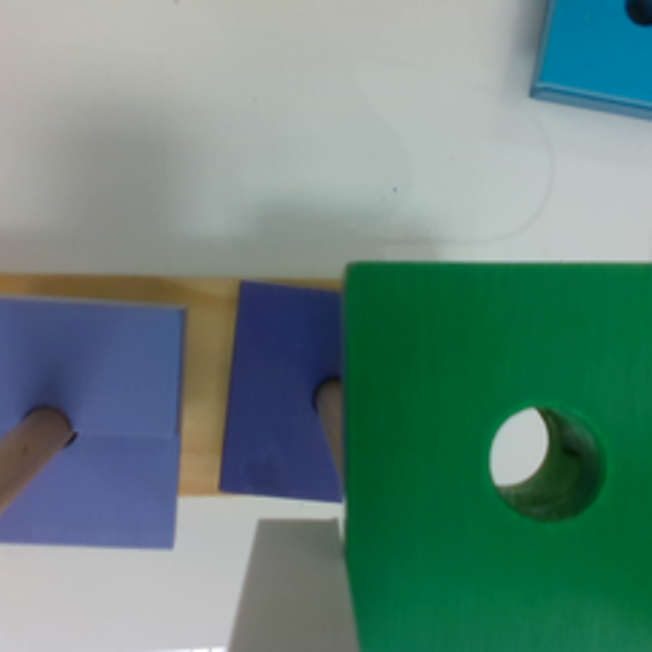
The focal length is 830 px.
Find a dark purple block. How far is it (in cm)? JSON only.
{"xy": [289, 327], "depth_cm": 30.4}
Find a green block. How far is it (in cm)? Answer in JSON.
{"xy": [618, 550], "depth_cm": 10.4}
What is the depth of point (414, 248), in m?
0.338
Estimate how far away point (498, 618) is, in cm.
10.4
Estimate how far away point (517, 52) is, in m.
0.334
